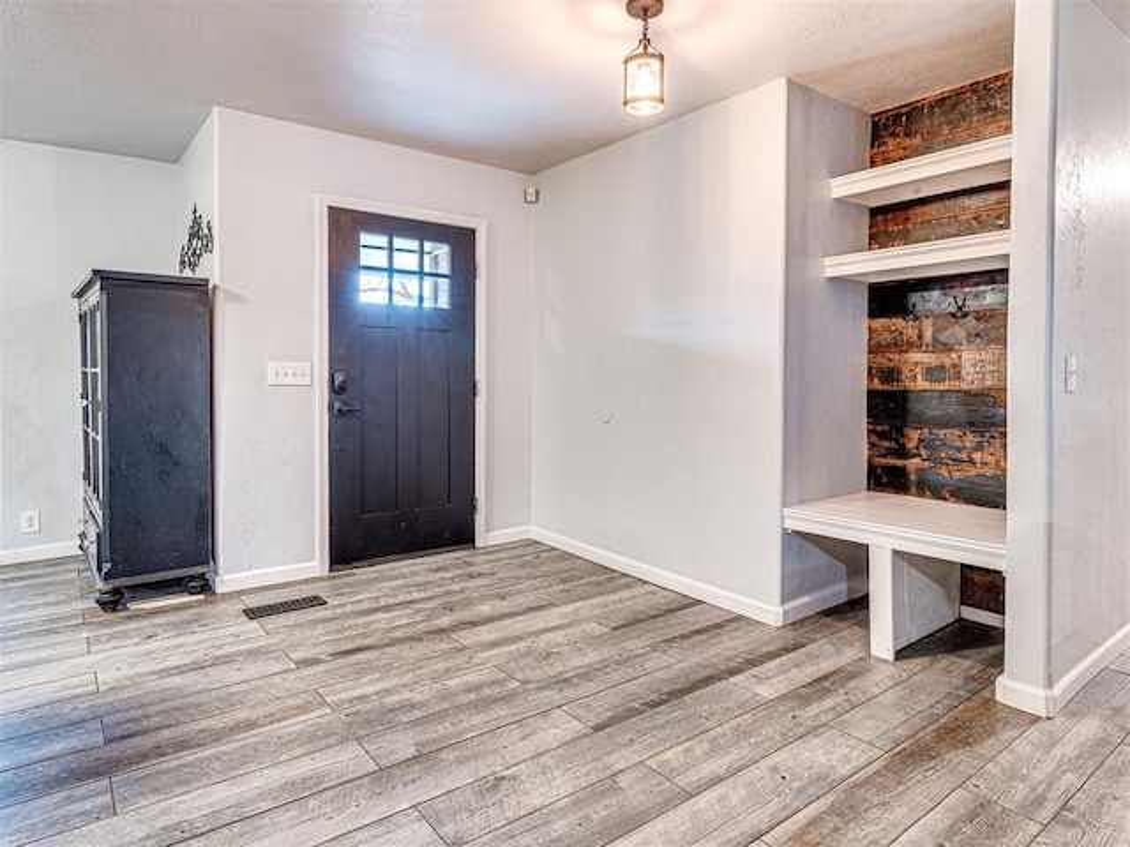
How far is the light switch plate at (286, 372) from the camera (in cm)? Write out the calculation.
Endpoints: (266, 373), (312, 373)
Actual span ≈ 24.5 cm
Span in the image = 312 − 266 = 46 px
Focal length ≈ 700 px
Distance from the camera = focal length × actual span ÷ span in the image = 700 × 24.5 ÷ 46 = 372.8 cm
